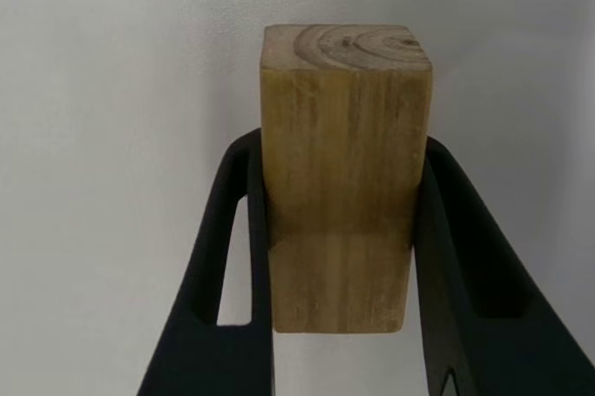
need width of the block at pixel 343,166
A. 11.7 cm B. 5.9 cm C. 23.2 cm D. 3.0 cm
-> D
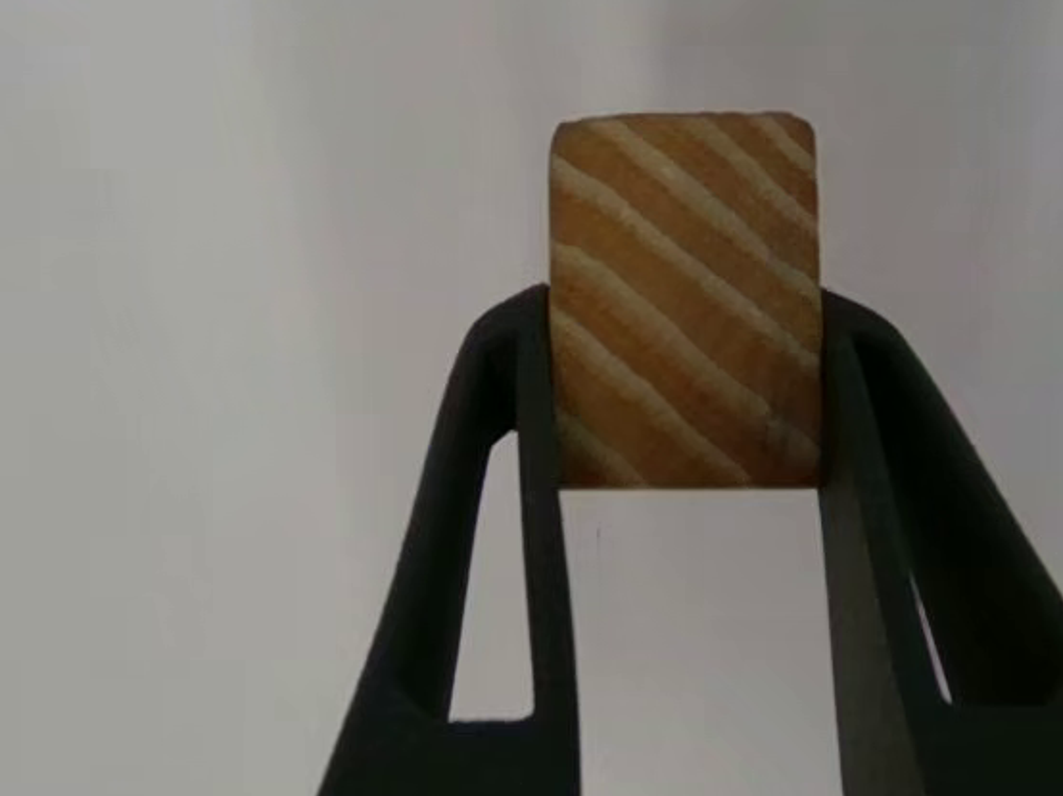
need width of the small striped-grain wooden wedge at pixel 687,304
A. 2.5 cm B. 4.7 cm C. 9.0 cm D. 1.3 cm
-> A
